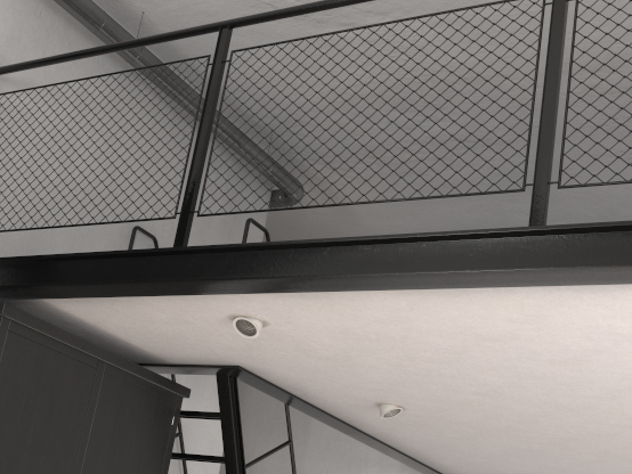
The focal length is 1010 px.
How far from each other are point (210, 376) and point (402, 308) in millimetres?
3062

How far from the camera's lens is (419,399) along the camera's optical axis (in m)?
5.18

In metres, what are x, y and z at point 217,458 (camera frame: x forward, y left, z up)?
(5.38, 0.53, -1.20)

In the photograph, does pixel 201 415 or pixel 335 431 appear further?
pixel 335 431

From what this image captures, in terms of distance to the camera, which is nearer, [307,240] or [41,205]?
[307,240]

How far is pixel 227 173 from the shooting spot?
6929 millimetres

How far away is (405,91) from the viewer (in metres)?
6.28

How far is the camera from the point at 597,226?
3.16m

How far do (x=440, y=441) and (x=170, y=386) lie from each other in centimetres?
182

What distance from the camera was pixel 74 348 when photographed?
4.71 m

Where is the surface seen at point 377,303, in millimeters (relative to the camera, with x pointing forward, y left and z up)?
(3819, -229, -253)

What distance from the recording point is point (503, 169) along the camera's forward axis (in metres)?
7.05

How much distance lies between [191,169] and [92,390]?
1.33m

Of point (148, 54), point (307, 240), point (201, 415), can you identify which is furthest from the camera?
point (148, 54)

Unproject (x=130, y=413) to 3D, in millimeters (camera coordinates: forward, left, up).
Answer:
(5025, 935, -889)

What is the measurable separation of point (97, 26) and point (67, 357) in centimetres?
189

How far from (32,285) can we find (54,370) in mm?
489

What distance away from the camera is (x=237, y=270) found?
3.85 metres

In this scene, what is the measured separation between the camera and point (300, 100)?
6.59m

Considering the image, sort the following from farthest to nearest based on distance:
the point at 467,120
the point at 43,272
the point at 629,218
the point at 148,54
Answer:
the point at 629,218
the point at 467,120
the point at 148,54
the point at 43,272

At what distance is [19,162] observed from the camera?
208 inches

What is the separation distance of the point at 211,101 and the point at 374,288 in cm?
117

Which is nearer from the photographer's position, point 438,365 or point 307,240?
point 307,240
